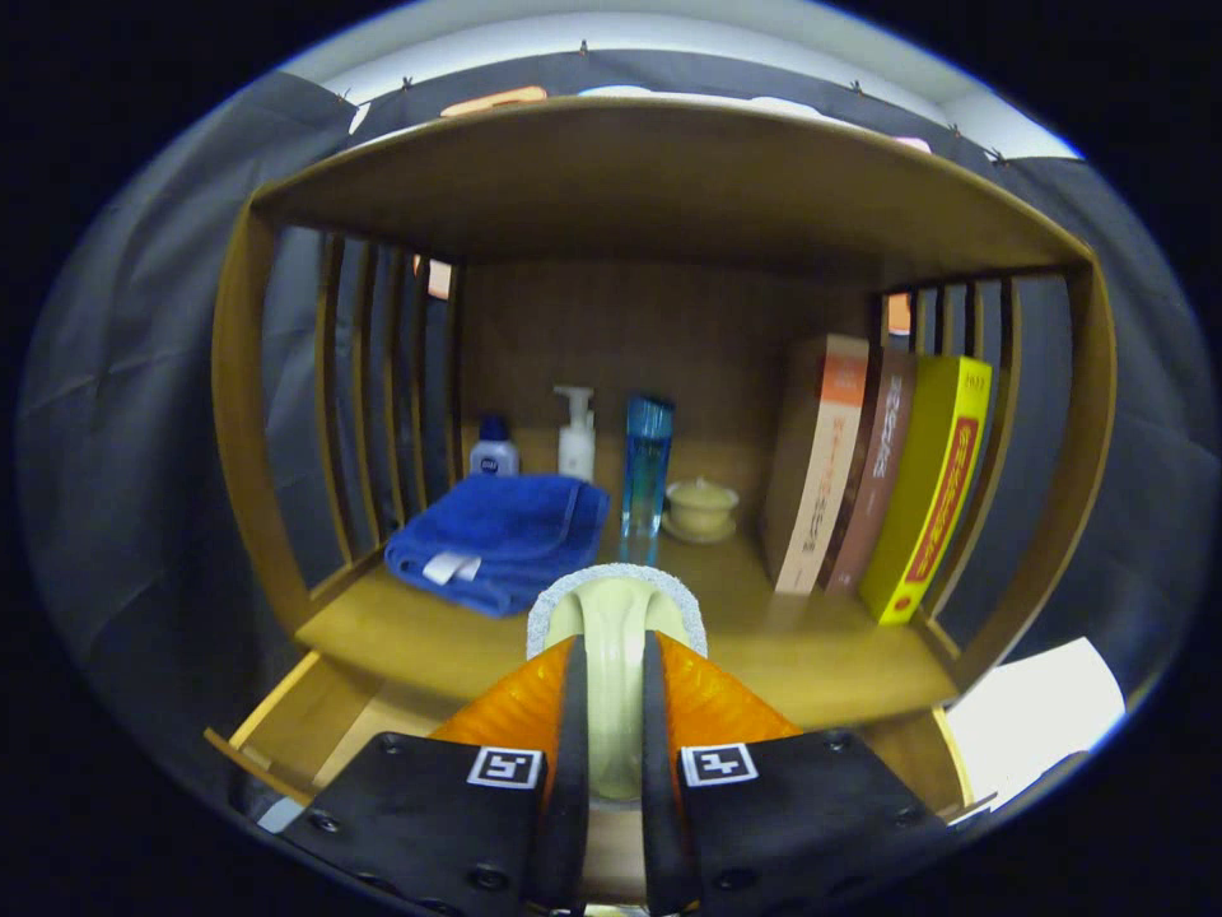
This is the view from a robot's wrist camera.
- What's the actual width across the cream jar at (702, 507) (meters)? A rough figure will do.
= 0.09
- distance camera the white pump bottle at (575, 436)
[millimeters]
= 501
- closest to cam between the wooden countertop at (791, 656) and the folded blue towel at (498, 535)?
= wooden countertop
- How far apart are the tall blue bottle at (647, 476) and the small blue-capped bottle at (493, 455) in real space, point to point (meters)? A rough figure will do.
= 0.20
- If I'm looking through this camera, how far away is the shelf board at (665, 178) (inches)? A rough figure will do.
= 8
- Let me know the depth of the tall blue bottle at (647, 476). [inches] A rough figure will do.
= 19
